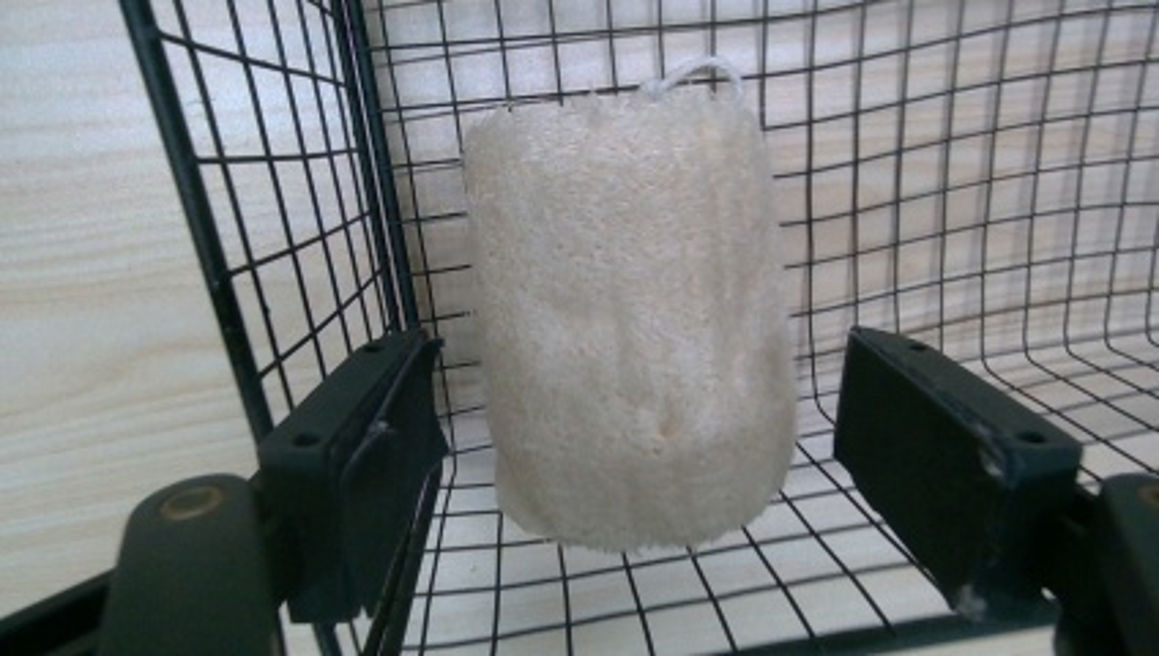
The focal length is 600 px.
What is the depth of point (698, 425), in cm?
9.9
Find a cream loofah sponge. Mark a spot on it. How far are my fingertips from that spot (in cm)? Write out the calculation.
Where the fingertips would meet: at (630, 367), depth ≈ 11.4 cm
Cream loofah sponge: at (630, 299), depth ≈ 9.7 cm
Ahead = object depth - fingertip depth = 9.7 - 11.4 = -1.7 cm
Right of the fingertips ≈ -0.1 cm
Down from the fingertips ≈ -1.2 cm
Distance = √(ahead² + right² + down²) = √((-1.7)² + (-0.1)² + (-1.2)²) = 2.1 cm
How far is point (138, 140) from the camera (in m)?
0.137
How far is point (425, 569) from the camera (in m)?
0.181
